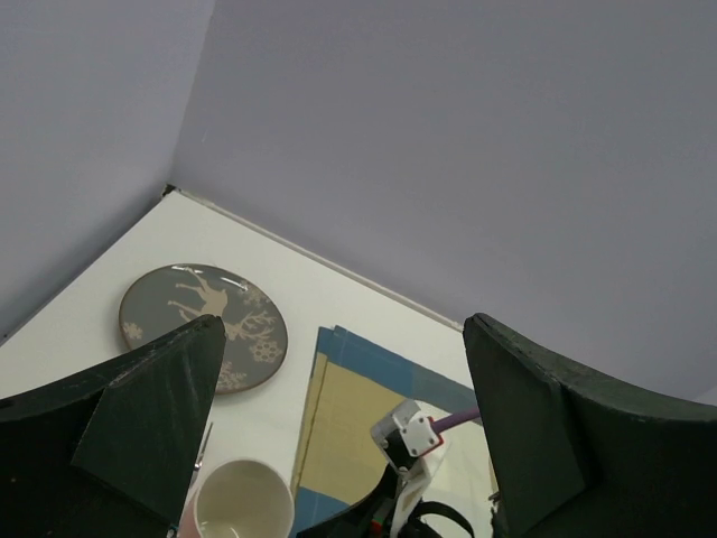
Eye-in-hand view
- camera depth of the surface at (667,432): 0.053 meters
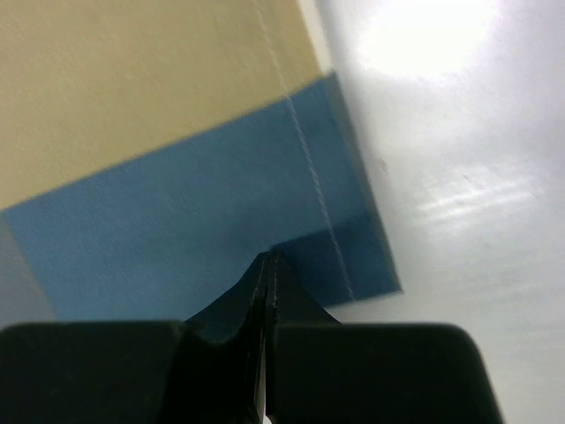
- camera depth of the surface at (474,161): 0.121 meters
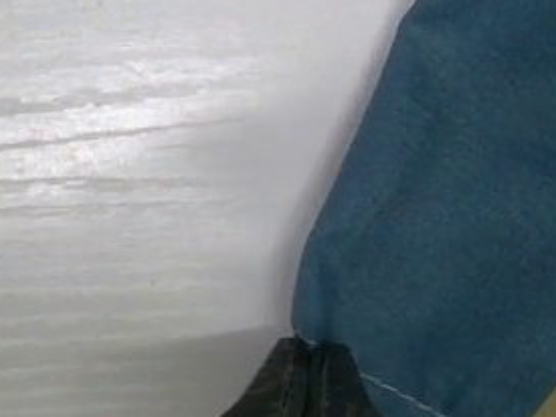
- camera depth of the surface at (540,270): 0.145 meters
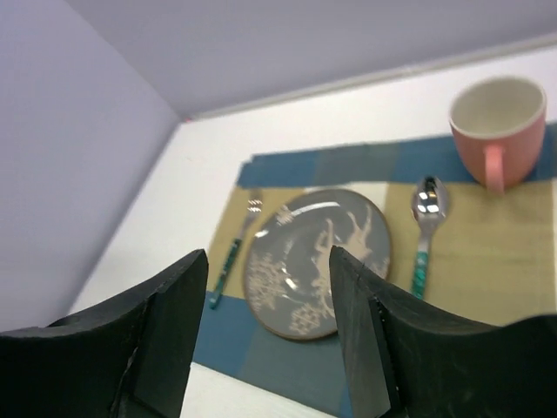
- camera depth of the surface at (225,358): 0.456 meters
